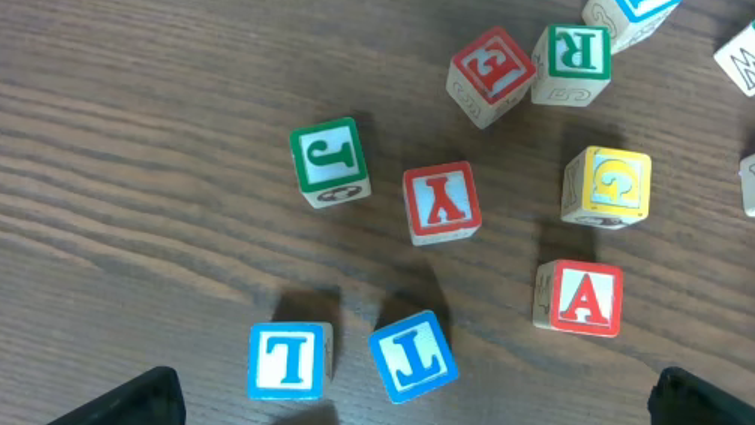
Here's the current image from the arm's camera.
Tell me the up/down offset of the block near (x=491, y=74) relative to the end effector's line of sight in the wrist image.
Answer: 3.5 centimetres up
After a 9 centimetres push forward along its pointing axis, is the end effector still shy of the block near (x=491, y=74)? Answer yes or no.
Answer: Yes
To center the gripper on the block near (x=491, y=74), go left or right?
Answer: Right
